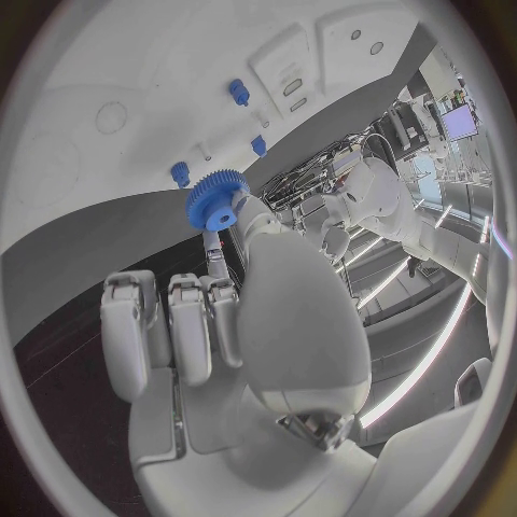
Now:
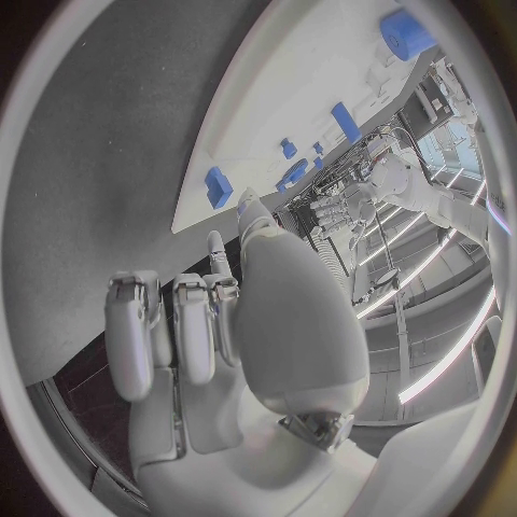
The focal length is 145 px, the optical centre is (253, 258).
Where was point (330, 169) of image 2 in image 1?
[286, 179]
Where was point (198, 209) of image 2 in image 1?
out of view
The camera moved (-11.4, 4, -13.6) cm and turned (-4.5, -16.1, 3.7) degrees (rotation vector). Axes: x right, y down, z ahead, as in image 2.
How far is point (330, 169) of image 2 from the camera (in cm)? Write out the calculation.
In image 1: (286, 179)
Lens distortion: too large to triangulate
Depth by eye ~ 60.3 cm
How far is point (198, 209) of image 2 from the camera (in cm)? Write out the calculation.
In image 1: out of view, so can't triangulate
Depth by eye ~ 17.3 cm
